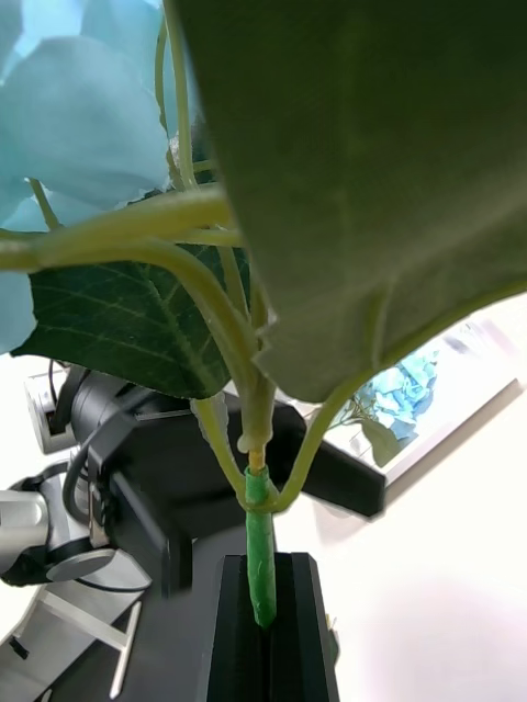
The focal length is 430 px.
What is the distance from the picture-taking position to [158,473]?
192mm

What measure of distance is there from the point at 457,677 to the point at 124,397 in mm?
432

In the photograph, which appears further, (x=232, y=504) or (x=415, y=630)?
(x=415, y=630)

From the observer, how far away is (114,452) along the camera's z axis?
0.612ft

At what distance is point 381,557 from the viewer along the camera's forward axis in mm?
592

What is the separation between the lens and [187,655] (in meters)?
2.115

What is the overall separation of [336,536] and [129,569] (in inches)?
106.88

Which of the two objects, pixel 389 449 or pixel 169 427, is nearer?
pixel 169 427

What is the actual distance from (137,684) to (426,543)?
248.2 centimetres

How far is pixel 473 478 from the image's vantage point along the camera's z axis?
0.556m

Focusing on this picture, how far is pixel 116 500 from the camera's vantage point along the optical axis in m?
0.189

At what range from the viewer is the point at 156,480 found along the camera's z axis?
19.0 centimetres

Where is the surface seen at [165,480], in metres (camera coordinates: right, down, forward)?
(-0.041, 0.057, 0.192)

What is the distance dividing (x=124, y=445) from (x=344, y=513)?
609 mm

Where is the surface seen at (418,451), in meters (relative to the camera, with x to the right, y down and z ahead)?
(0.235, 0.145, 0.628)

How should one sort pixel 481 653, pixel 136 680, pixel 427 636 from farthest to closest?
pixel 136 680 > pixel 427 636 > pixel 481 653

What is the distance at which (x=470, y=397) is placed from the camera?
23.89 inches

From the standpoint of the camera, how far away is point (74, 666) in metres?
3.008

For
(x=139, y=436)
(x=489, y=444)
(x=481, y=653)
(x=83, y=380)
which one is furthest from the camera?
(x=489, y=444)

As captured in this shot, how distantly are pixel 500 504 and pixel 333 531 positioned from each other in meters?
0.284

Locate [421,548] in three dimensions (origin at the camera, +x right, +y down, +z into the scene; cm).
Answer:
(20.9, 25.3, 54.9)

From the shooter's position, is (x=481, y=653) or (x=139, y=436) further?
(x=481, y=653)

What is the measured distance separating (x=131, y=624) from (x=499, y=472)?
3.002m
